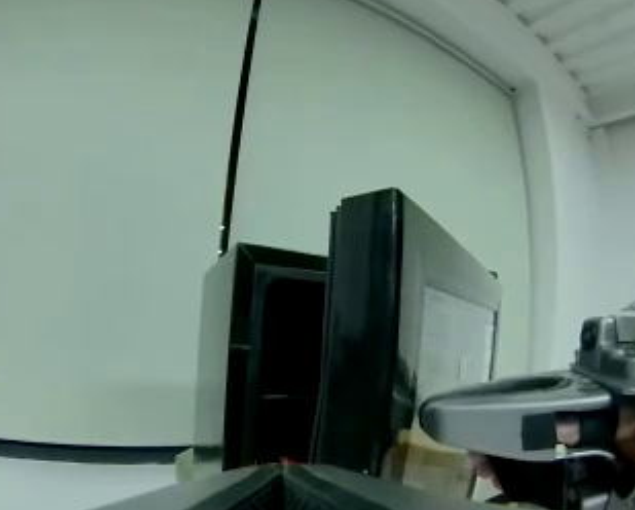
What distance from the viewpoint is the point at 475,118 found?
5.578 feet

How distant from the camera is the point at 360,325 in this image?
15.4 centimetres

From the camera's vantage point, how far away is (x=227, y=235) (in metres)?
1.006

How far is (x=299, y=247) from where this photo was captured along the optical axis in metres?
1.113

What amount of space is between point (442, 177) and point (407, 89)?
46.3 cm

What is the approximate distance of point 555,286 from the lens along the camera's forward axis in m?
1.601

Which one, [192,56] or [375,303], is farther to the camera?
[192,56]

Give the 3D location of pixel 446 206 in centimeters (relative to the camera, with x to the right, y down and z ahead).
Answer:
(61.2, -23.8, 146.7)

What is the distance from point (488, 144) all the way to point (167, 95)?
5.410 ft

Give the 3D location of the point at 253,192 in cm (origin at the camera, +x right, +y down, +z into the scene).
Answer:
(-21.7, -22.2, 107.1)

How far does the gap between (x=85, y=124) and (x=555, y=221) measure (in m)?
2.284

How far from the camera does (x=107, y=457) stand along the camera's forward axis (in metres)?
0.722

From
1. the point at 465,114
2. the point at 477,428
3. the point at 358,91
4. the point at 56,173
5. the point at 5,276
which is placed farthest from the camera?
the point at 465,114

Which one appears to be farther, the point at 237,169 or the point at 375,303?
the point at 237,169

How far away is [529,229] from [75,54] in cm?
235.4

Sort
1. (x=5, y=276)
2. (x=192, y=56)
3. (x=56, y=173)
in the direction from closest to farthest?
(x=5, y=276)
(x=56, y=173)
(x=192, y=56)

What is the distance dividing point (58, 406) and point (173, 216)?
27.36 inches

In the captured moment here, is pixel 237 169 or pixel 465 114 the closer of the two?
pixel 237 169

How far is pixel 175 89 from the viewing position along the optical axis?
96.6 centimetres

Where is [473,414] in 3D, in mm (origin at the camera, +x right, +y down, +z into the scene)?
(92, 87, 155)

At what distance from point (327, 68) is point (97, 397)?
152.0cm

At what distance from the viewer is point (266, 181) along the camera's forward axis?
1.096 meters

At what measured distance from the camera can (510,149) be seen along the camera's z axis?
1822mm
